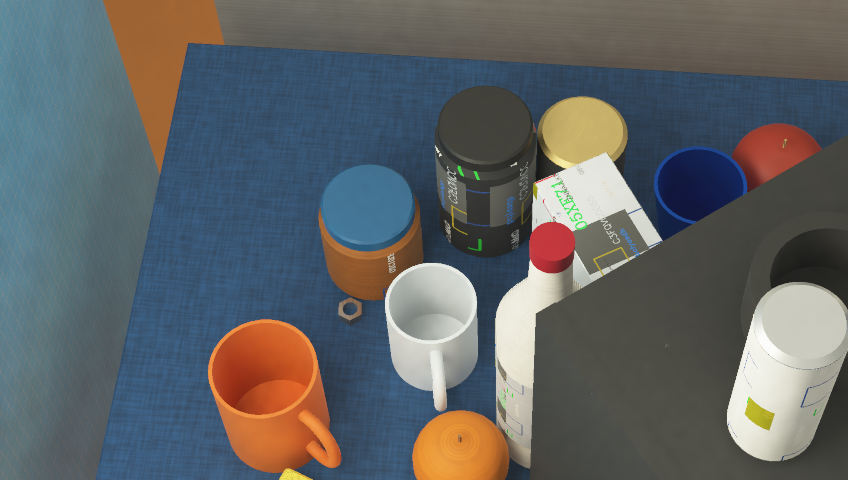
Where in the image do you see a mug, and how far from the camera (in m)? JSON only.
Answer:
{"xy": [430, 317], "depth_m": 1.424}

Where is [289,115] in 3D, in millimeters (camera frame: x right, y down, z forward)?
(-122, -113, 1539)

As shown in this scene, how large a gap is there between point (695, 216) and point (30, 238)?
1.852 feet

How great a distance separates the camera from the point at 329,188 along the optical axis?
1.38 metres

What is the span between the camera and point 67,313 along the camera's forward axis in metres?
1.52

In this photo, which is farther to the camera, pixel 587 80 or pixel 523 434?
pixel 587 80

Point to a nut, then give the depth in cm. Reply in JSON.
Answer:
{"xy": [347, 305], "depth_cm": 143.1}

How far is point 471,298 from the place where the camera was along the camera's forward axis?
1.35m

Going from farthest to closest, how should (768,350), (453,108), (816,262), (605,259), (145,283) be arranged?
(145,283) > (453,108) > (605,259) > (816,262) > (768,350)

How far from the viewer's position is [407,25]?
5.693 ft

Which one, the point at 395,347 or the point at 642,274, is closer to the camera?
the point at 642,274

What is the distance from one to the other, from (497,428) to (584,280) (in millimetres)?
145

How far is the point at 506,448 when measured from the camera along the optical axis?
1316 mm

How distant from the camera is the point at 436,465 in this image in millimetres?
1293

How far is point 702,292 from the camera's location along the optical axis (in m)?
1.07

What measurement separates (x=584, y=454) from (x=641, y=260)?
0.464 feet

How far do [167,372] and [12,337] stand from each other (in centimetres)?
13.1

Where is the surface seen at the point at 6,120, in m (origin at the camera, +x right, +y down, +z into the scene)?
(-0.326, -0.093, 1.319)

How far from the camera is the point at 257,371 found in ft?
4.52
